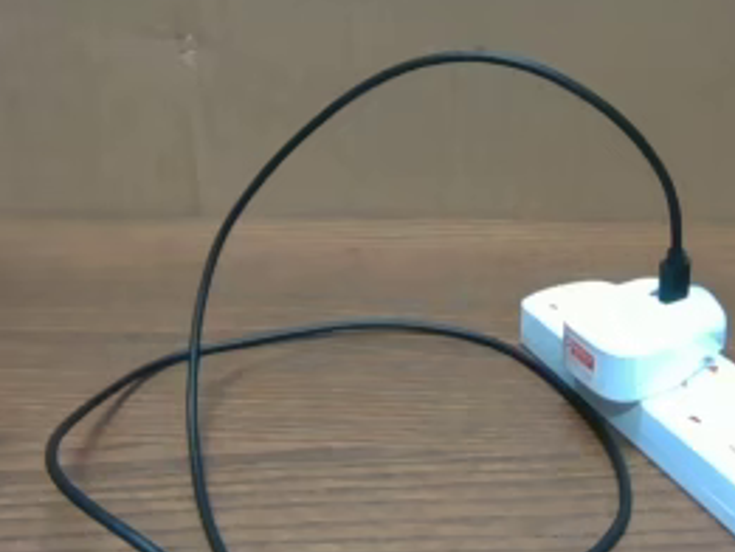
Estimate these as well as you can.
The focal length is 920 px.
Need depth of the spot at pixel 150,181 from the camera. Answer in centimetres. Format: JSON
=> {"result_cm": 64.6}
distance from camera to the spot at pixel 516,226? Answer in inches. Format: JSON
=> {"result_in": 24.2}
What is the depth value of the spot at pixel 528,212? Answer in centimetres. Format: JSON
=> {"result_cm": 63.1}
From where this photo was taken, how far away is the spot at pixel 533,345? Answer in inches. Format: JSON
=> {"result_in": 17.6}
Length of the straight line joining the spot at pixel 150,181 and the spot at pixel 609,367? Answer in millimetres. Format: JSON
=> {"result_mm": 379}
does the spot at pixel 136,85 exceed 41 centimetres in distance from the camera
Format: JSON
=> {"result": true}
